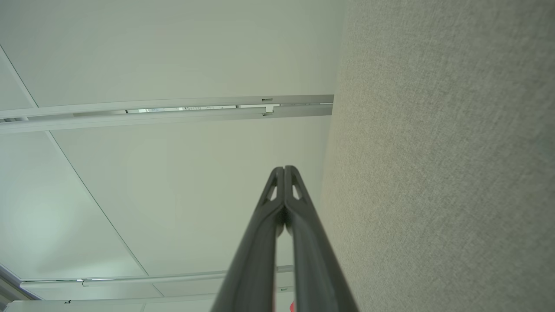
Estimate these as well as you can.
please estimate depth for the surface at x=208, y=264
About 107.4 cm from the camera.
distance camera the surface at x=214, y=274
Roughly 111.9 cm.
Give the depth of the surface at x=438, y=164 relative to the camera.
15.5 cm.
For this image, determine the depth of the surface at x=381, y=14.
Around 21.9 cm.
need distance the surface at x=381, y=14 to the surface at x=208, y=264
119.8 cm
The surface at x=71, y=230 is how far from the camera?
Somewhere near 86.4 cm.
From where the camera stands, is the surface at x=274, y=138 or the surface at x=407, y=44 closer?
The surface at x=407, y=44 is nearer the lens.
